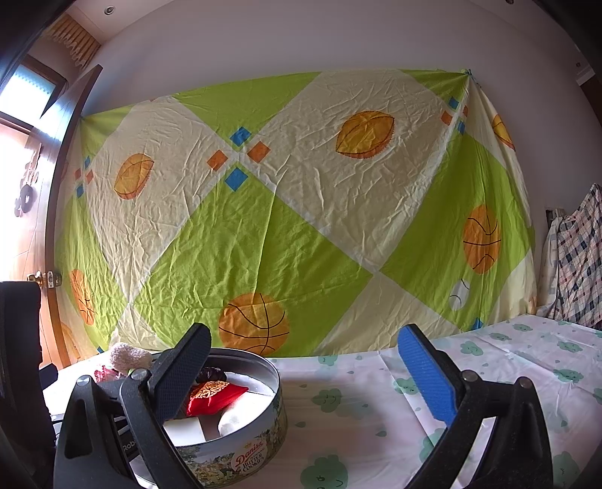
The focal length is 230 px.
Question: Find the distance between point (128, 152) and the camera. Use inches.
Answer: About 17.3 inches.

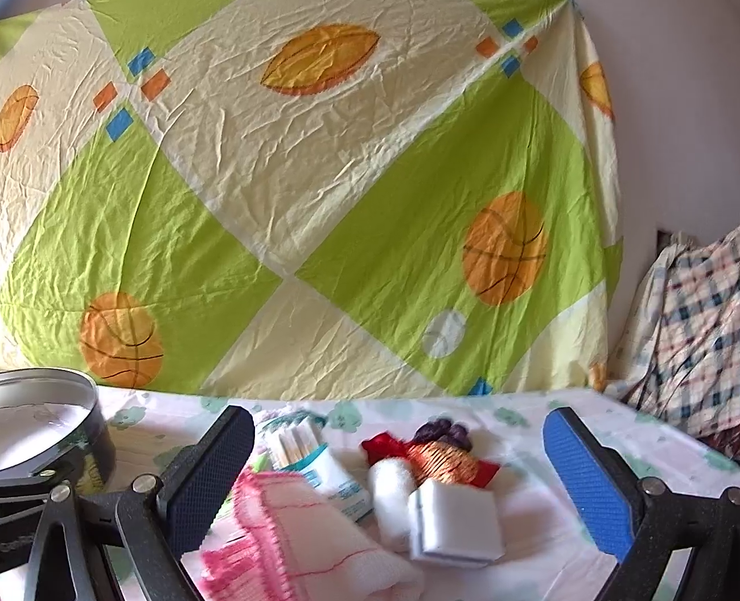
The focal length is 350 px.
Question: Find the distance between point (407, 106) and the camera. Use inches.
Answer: About 16.1 inches.

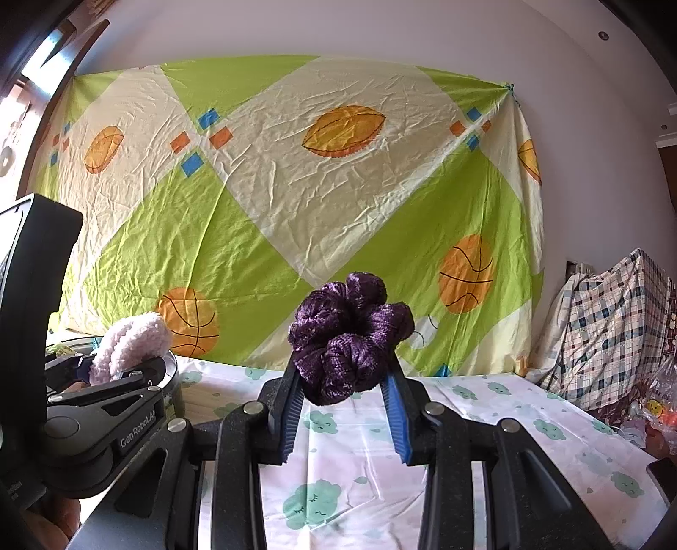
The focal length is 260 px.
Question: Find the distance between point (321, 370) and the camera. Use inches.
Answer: About 3.9 inches.

